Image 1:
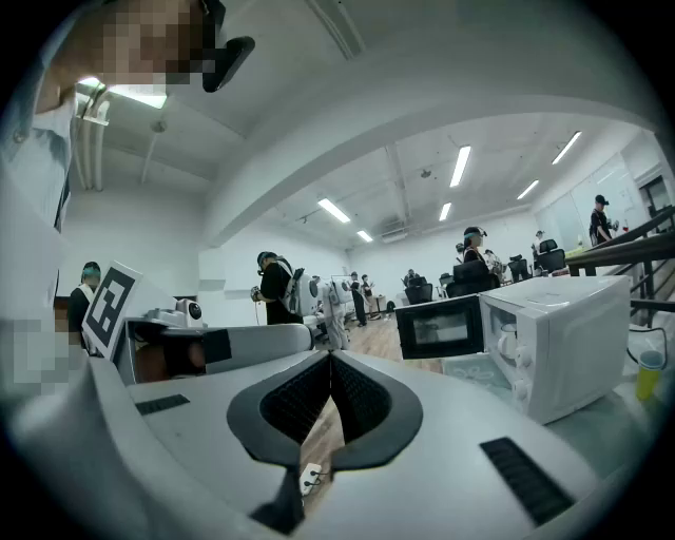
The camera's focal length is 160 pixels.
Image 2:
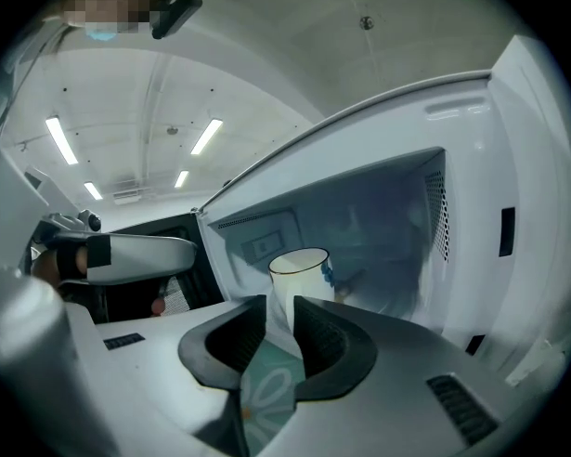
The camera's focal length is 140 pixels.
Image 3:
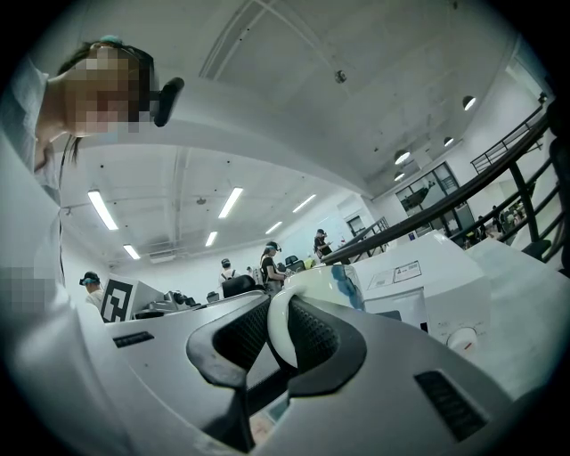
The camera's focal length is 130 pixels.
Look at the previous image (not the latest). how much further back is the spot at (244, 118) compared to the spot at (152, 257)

267.5 cm

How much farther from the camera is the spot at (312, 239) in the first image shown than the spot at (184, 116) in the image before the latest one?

264.2 cm

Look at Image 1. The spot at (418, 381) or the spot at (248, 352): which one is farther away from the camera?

the spot at (248, 352)

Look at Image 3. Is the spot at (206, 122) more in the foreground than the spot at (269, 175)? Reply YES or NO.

YES

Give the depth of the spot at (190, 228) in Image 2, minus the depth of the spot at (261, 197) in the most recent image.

-413.1 cm

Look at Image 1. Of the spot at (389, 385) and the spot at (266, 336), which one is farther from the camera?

the spot at (266, 336)

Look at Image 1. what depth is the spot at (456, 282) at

121.4 cm

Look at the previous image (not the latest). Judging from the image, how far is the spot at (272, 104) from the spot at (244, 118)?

73.7 cm

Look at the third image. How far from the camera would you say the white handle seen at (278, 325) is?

8.9 cm

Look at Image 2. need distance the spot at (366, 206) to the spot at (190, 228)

35.3 cm

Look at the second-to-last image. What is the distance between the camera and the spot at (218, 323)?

5.9 cm

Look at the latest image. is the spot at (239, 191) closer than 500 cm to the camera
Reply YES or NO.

YES

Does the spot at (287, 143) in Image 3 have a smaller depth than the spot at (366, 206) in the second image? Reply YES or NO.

NO

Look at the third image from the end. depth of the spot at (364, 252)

587.7 cm

